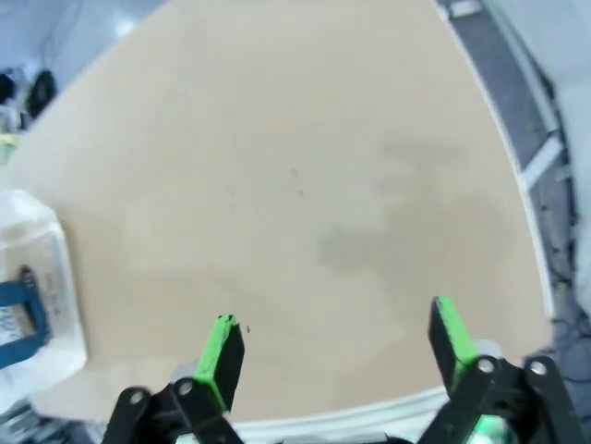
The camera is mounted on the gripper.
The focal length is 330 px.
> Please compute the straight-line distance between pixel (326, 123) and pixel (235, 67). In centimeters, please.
About 13.7 cm.
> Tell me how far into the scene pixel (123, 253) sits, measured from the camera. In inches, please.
About 17.3 in.
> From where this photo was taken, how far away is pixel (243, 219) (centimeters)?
About 39.7 cm.
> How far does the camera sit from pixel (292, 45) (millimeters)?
About 362 mm.
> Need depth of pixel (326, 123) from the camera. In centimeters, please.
About 36.6 cm.
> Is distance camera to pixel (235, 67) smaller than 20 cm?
No.
